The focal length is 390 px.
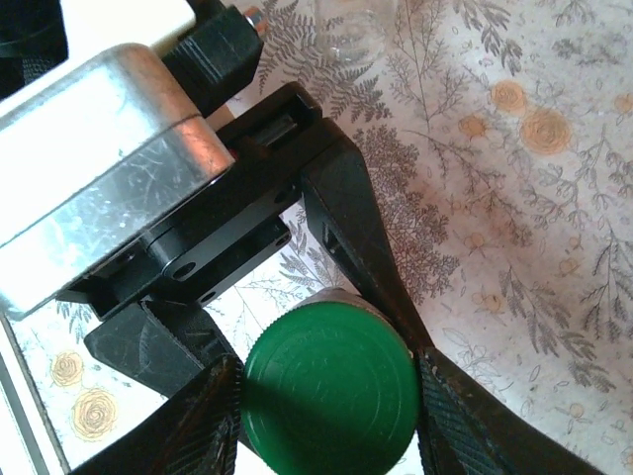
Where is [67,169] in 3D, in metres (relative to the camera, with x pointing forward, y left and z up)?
(0.053, 0.035, 0.010)

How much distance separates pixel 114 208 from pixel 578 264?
31.5 cm

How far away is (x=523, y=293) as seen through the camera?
278mm

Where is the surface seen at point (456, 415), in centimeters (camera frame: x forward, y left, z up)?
(6.6, -2.4, -3.0)

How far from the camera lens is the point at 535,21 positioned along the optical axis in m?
0.32

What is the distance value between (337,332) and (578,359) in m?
0.26

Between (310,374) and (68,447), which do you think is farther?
(68,447)

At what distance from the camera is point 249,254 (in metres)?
0.16

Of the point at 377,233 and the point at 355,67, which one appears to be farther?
the point at 355,67

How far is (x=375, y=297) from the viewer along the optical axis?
12.8 cm

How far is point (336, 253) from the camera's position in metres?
0.14

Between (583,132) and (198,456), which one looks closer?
(198,456)

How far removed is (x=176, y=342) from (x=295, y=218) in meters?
0.20

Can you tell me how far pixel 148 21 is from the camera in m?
0.06

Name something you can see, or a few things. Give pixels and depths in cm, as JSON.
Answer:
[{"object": "green cap", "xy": [328, 386], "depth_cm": 8.7}]

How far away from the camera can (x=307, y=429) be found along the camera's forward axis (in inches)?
3.38

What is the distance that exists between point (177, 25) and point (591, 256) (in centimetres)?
31.6

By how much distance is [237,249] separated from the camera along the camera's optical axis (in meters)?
0.16
